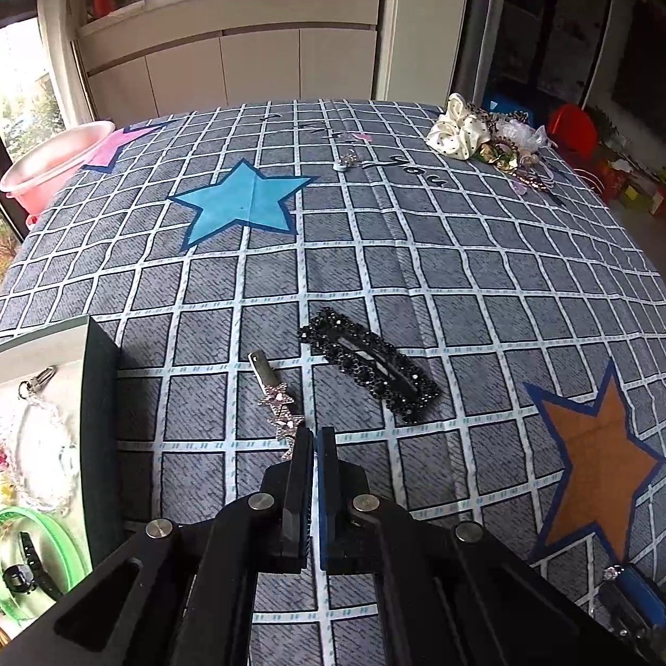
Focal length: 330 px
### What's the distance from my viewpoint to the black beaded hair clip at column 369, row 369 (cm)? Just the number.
16.6

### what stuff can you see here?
a black beaded hair clip, a silver clip with stars, a box of jewelry-like bits, a pink basin, a pile of hair accessories and a gripper on a checked cloth.

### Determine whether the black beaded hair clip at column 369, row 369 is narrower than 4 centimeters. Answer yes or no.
yes

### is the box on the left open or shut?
open, with things inside

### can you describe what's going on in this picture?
a dark two-fingered gripper is reaching over a surface covered in a grey checked cloth with big star shapes on it. small hair accessories lie in front of it, with a box of trinkets on the left and a pile of scrunchie-like things at the far right. a pink basin and some pale cabinets are in the background.

